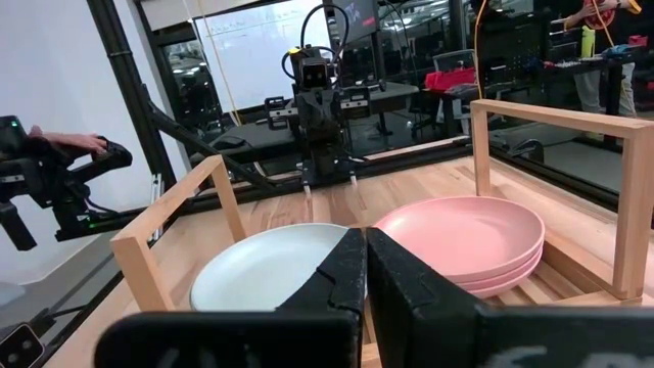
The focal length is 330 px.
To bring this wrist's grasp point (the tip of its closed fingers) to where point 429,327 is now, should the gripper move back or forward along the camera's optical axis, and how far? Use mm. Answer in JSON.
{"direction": "back", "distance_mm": 56}

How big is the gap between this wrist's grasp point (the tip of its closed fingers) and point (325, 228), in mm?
321

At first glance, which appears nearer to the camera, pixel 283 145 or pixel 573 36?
pixel 283 145

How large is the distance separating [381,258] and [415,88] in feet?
3.600

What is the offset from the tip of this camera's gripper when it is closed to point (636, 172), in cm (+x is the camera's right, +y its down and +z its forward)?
(21.1, -2.8, 13.5)

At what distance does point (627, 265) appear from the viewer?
26.9cm

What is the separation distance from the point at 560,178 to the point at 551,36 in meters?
2.444

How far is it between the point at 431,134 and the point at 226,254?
133.95 inches

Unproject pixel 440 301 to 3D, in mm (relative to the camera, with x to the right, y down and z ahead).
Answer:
(20, 21, 61)

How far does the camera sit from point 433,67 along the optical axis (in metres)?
3.252

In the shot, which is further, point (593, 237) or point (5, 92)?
point (5, 92)

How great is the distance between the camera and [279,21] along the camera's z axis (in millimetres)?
2797

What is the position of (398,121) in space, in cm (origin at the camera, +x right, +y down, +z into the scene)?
(69.2, -69.4, 366.4)

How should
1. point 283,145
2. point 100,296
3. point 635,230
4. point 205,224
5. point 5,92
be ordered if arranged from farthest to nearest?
point 5,92 → point 283,145 → point 205,224 → point 100,296 → point 635,230

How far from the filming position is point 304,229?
0.440 metres

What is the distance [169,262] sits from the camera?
1.806 feet

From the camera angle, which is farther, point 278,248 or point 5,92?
point 5,92

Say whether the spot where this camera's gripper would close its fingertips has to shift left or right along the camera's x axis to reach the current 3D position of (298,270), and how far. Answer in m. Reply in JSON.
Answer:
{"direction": "left", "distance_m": 0.054}

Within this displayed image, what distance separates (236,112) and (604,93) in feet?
11.034

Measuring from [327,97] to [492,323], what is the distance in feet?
1.770

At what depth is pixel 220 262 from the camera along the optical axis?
0.405 meters

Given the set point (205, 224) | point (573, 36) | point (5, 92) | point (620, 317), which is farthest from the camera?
point (573, 36)

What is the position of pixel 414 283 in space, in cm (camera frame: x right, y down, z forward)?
(1.6, 2.0, 6.9)

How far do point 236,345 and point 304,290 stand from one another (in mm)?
30

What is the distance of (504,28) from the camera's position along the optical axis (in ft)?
7.227

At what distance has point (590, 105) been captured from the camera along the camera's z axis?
3.091 meters

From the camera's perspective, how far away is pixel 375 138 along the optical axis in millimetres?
3813
